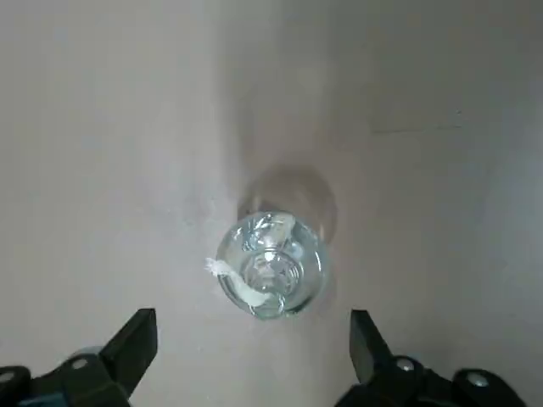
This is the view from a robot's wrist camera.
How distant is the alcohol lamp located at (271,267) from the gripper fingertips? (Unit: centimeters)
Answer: 5.3 centimeters.
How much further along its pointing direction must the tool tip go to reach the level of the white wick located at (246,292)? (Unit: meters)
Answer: 0.028 meters.
